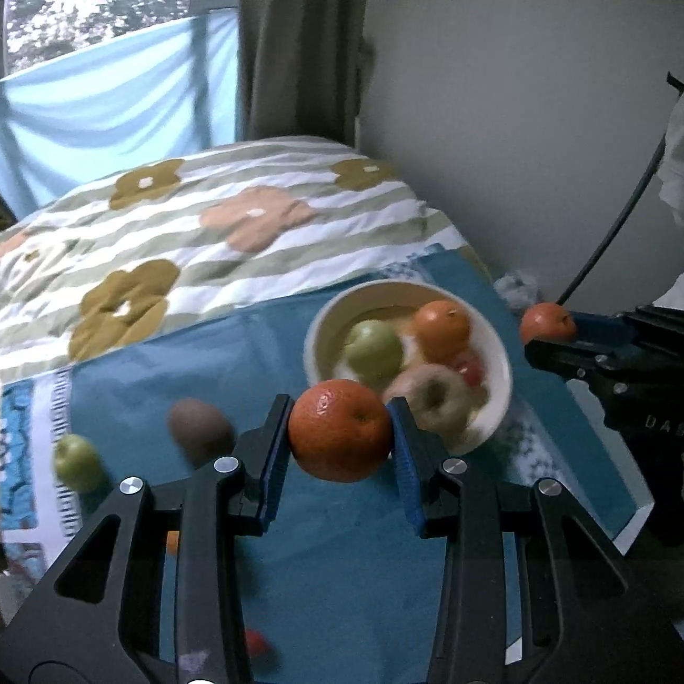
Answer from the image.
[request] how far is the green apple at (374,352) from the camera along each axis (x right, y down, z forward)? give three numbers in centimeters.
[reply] (2.8, 2.6, 27.2)
